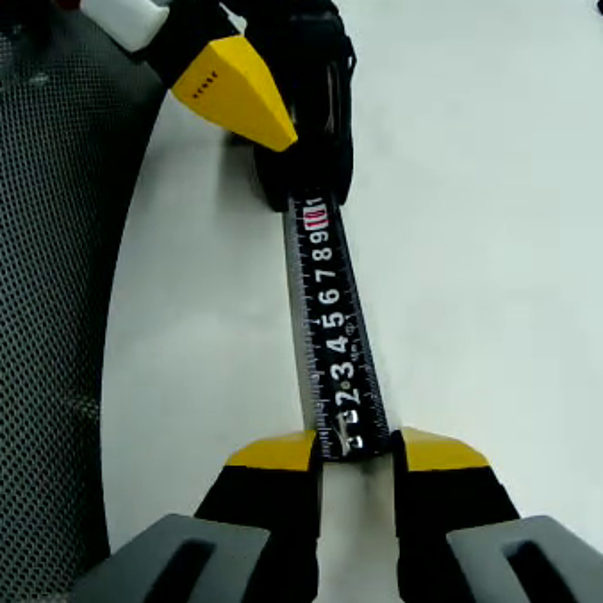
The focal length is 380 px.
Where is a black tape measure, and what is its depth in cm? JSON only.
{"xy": [354, 432], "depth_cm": 11.3}
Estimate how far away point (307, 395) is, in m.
0.13
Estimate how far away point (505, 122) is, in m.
0.22
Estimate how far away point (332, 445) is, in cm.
11.0
